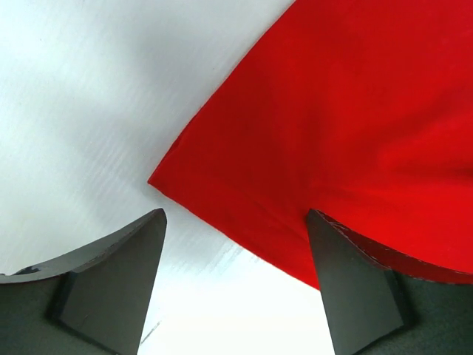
I need to center on the red cloth near (342,117). Shift left or right?
1: left
2: right
Answer:
2
What's the approach distance from the fingertips to the red cloth near (342,117)?
1: 3.4 cm
2: 7.1 cm
3: 0.8 cm
4: 1.6 cm
Answer:
1
